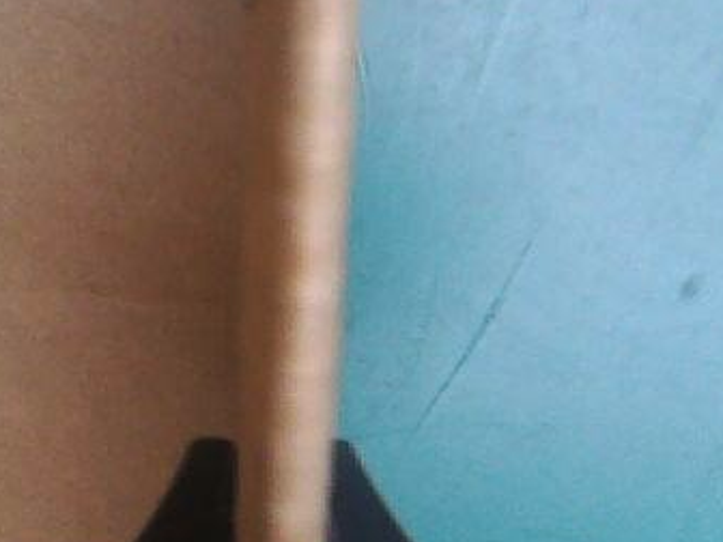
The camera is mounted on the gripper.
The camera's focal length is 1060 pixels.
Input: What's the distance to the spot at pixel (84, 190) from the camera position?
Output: 17.4 centimetres.
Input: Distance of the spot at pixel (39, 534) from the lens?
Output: 18.9 centimetres.
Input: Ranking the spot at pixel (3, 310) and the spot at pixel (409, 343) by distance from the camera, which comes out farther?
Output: The spot at pixel (409, 343).
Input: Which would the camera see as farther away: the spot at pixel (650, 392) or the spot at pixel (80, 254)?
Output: The spot at pixel (650, 392).
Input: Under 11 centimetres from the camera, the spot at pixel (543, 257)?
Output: No.
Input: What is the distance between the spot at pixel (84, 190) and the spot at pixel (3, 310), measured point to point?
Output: 2.6 centimetres.
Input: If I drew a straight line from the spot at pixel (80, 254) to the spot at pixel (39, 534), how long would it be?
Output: 5.3 centimetres.
